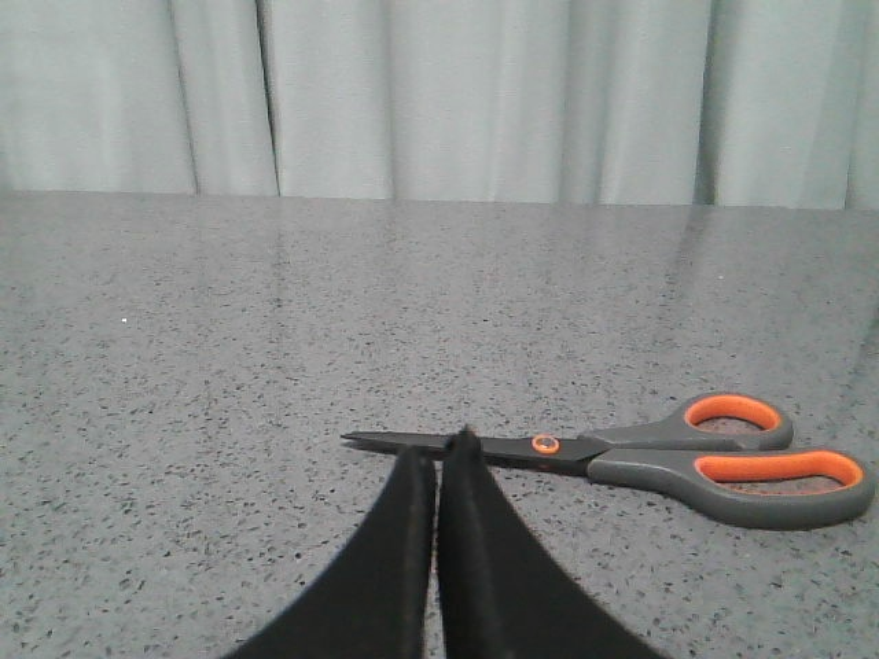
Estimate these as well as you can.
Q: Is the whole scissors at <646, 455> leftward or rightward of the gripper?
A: I'm going with right.
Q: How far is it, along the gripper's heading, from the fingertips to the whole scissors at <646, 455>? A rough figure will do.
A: 13 centimetres more.
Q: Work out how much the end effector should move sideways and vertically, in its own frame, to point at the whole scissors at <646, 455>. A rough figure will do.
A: The gripper should go 8 centimetres to the right and 8 centimetres down.
